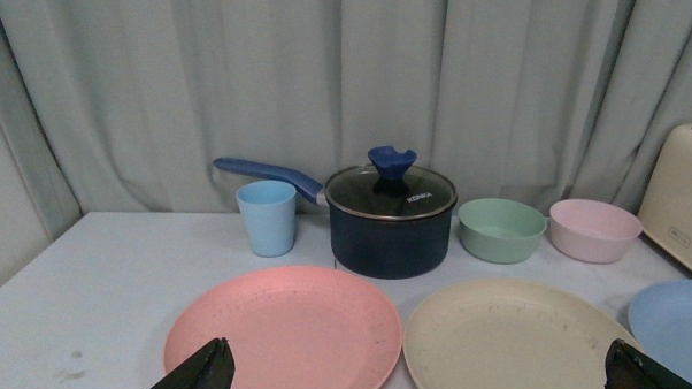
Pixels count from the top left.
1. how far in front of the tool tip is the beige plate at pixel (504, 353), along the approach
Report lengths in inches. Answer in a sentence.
The approach-axis offset between the TCP and the beige plate at pixel (504, 353) is 10.2 in.
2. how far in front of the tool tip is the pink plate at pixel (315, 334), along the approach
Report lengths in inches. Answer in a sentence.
The approach-axis offset between the TCP and the pink plate at pixel (315, 334) is 11.5 in.
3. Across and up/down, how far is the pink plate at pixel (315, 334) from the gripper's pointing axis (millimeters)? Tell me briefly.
It's 62 mm to the left and 249 mm down.
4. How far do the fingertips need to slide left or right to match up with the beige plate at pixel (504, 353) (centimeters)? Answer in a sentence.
To be in line with the beige plate at pixel (504, 353), the fingertips should slide 12.6 cm to the right.
